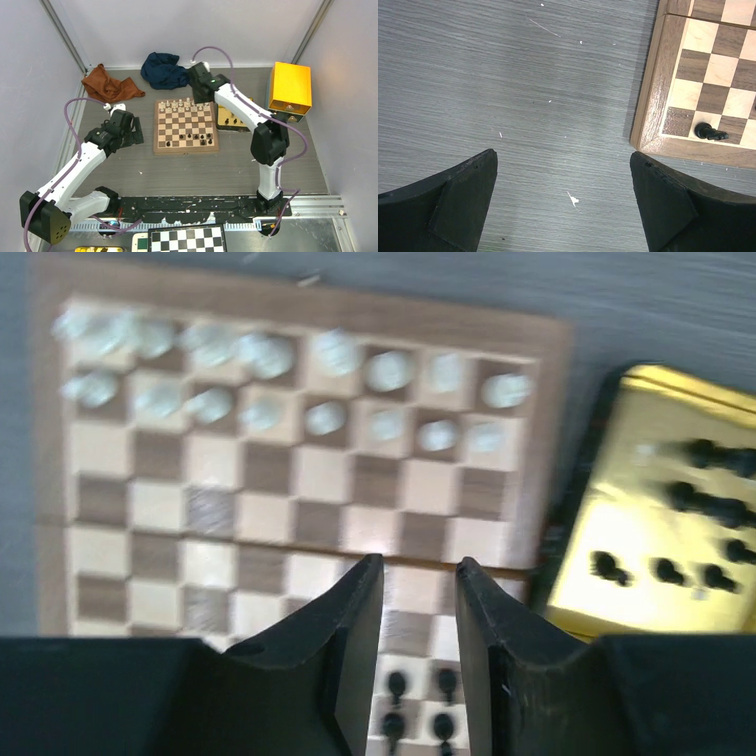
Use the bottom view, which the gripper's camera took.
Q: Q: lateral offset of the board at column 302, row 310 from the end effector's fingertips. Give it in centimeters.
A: Probably 6.2cm left.
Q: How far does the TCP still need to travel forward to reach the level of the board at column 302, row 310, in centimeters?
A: 15.5cm forward.
